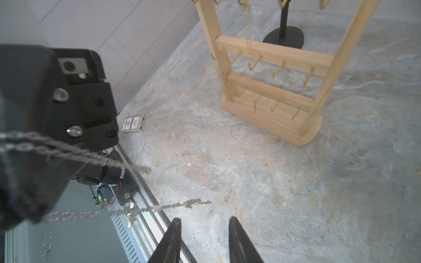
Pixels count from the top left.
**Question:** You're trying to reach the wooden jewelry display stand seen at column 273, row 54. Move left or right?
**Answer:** right

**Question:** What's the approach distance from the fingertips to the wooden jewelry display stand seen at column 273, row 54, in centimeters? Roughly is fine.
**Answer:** 20

